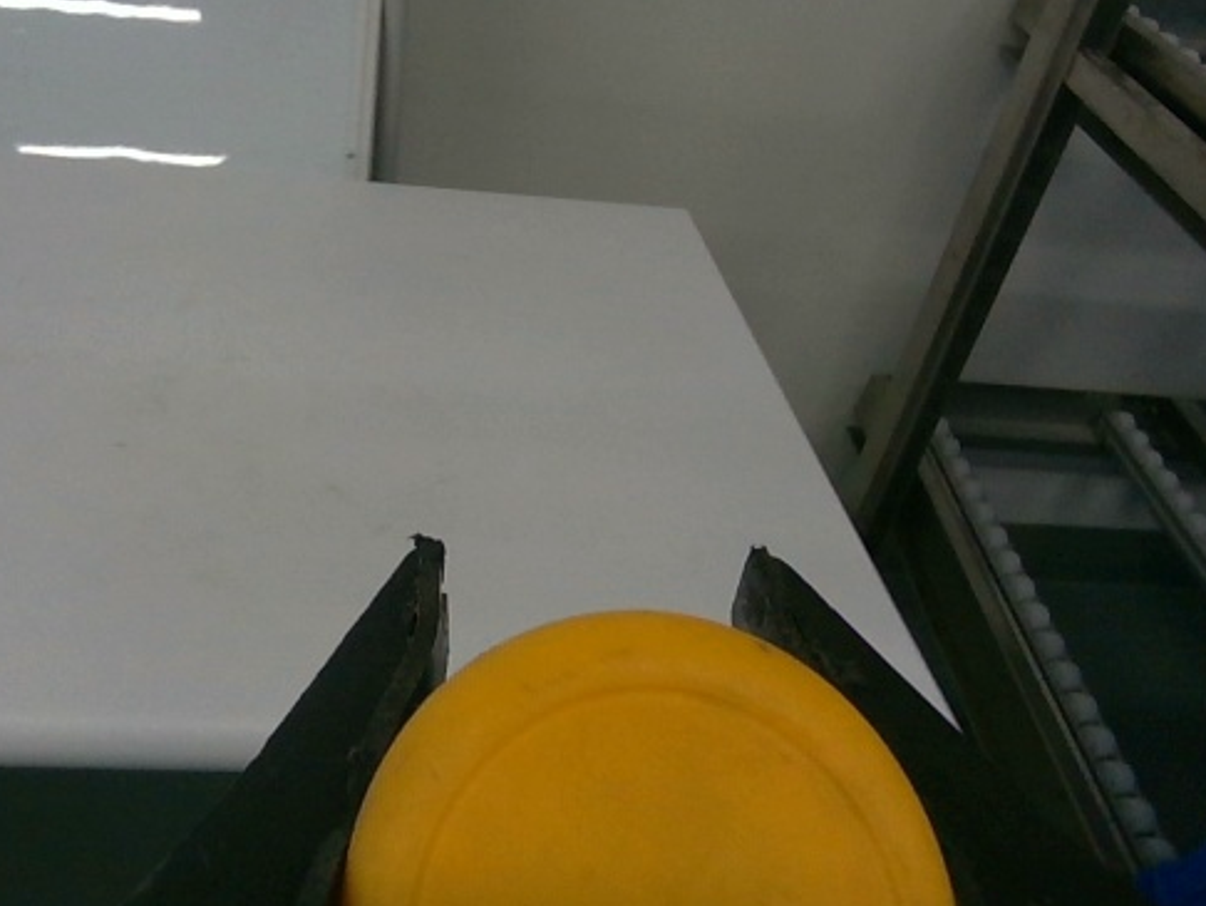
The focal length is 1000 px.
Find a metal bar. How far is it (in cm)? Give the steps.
Position in the image: (1075, 6)
Edge pixels: (1001, 114), (1062, 141)
Size in the image = √((1062 - 1001)² + (141 - 114)²) = 67 px
Real size ≈ 6.0 cm
Depth = focal length × real size / size in the image = 1000 × 6.0 / 67 = 89.6 cm
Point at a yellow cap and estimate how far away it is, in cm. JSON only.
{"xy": [646, 770], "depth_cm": 6.3}
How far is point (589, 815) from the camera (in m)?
0.062
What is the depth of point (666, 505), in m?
0.484
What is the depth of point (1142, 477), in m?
1.228
